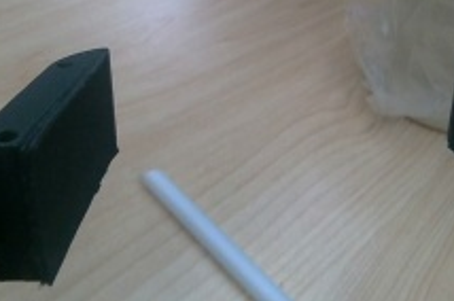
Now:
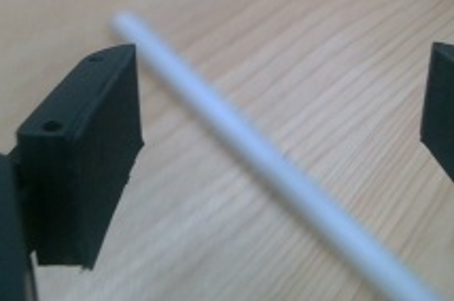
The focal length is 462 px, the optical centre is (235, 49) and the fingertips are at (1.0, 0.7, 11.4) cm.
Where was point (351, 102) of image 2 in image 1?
[330, 240]
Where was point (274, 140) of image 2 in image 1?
[271, 274]
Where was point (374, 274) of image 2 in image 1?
out of view
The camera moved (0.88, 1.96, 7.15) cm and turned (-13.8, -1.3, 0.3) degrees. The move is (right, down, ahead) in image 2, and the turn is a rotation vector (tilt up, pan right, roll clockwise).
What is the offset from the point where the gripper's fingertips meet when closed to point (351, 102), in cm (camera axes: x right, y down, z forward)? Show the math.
Match in image 1: (330, 240)
Lens distortion: small, but there's too little parallax to triangulate reliably
Estimated depth ≈ 20.1 cm
Right of the camera = (x − centre x) × depth ÷ focal length = (351 − 235) × 20.1 ÷ 462 = 5.0 cm
Down from the camera = (y − centre y) × depth ÷ focal length = (102 − 49) × 20.1 ÷ 462 = 2.3 cm
From the fingertips = (right, down, depth) − fingertips = (5.0, 2.3, 20.1) − (1.0, 0.7, 11.4) = (4.0, 1.6, 8.7) cm
Would closing now pinch that exact spot? no
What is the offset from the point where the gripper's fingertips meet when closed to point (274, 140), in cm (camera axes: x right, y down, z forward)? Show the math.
Match in image 1: (271, 274)
Lens distortion: small
Without the rotation = (271, 274) rotated by (13.8, 1.3, -0.3) degrees = (279, 149)
Parallax in y = 149 − 140 = 9 px, too small to triangulate
Estimated depth ≈ 18.8 cm
Right of the camera = (x − centre x) × depth ÷ focal length = (274 − 235) × 18.8 ÷ 462 = 1.6 cm
Down from the camera = (y − centre y) × depth ÷ focal length = (140 − 49) × 18.8 ÷ 462 = 3.7 cm
From the fingertips = (right, down, depth) − fingertips = (1.6, 3.7, 18.8) − (1.0, 0.7, 11.4) = (0.6, 3.0, 7.4) cm
Would closing now pinch that exact spot? no
